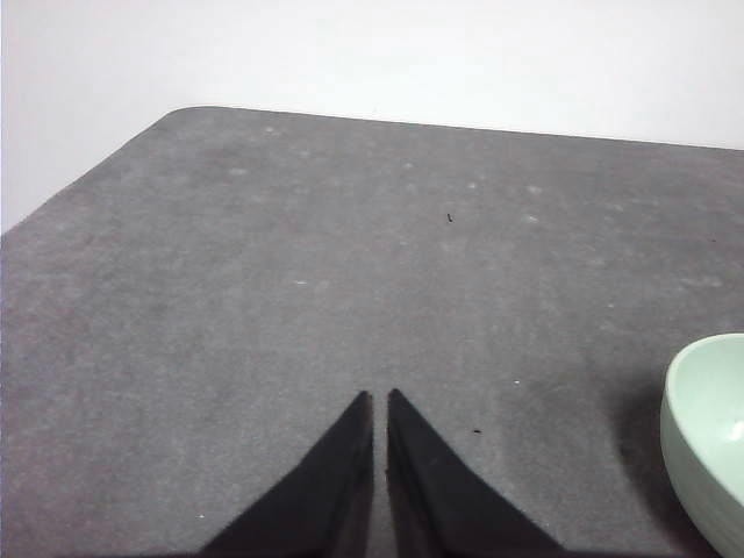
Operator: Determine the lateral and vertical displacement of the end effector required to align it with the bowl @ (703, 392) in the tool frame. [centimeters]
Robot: To line the gripper up with the bowl @ (703, 392) in its own frame, it should move 15.4 centimetres to the right and 6.9 centimetres down.
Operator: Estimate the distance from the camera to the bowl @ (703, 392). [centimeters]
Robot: The range from the camera to the bowl @ (703, 392) is 25.5 centimetres.
